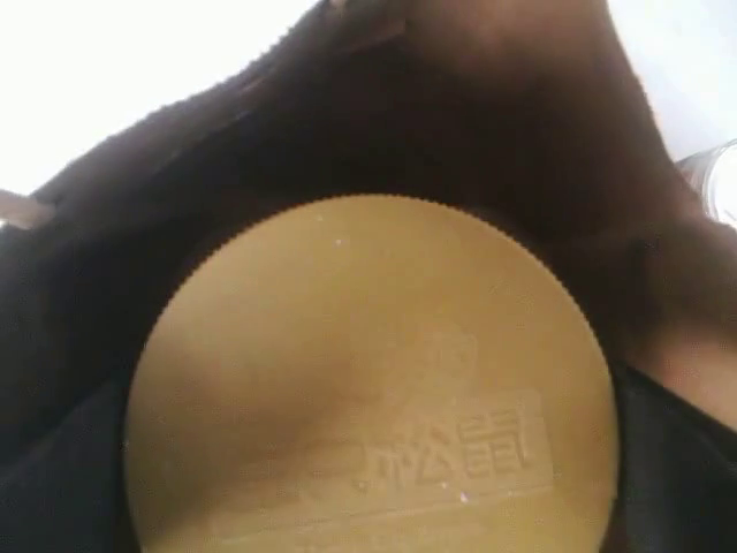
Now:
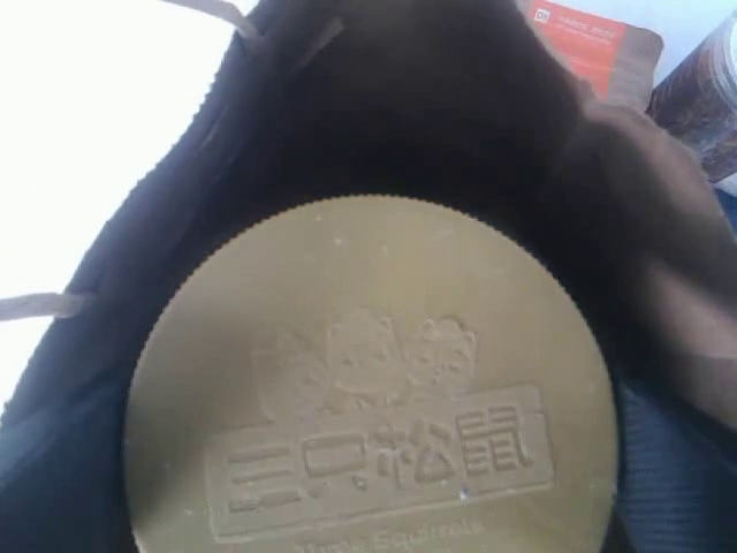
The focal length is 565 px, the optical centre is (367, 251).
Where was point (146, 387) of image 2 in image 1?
moved
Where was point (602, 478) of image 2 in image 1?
moved
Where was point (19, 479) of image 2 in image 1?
on the gripper
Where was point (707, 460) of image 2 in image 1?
on the gripper
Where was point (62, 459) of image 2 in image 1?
on the gripper
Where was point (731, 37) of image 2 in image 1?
[710, 165]
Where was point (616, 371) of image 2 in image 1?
on the gripper
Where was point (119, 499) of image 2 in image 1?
on the gripper
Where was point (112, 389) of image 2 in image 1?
on the gripper
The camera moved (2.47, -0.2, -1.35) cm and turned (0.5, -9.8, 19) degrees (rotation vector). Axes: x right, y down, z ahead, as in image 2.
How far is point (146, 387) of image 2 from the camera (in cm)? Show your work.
Match in image 1: it moved, so can't triangulate
Depth ≈ 10.3 cm
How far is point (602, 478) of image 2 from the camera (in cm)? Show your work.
Match in image 1: it moved, so can't triangulate
Depth ≈ 10.4 cm
